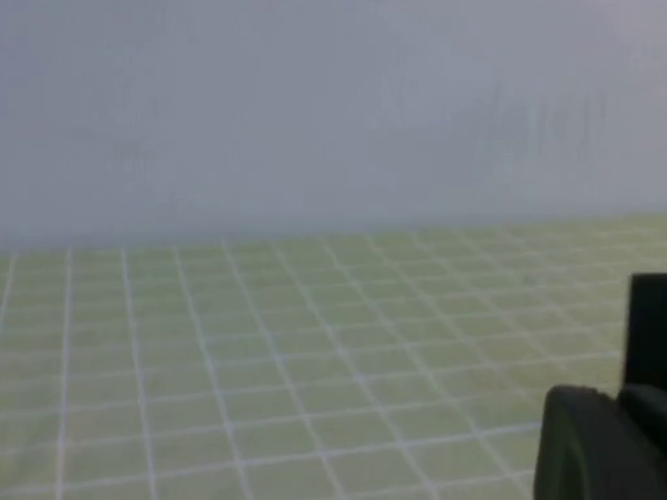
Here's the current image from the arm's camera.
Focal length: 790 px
### Distance from the pale wall near (277, 81) to pixel (211, 359), in cm?
Somewhere around 31.0cm.

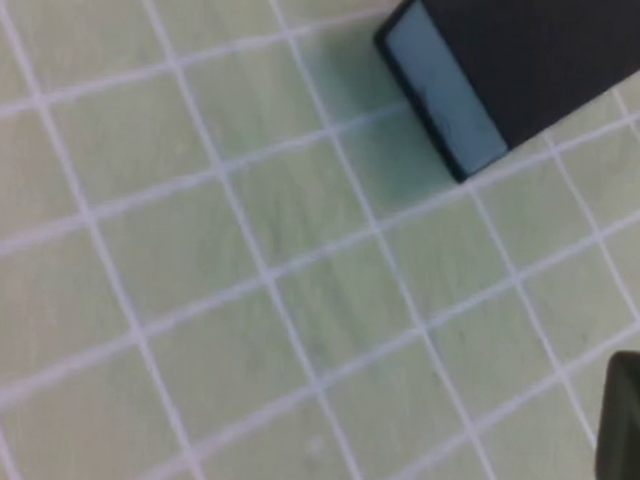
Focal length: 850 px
### Distance from pixel (513, 377) to the case near (567, 20), in cm?
Somewhere around 13.8cm.

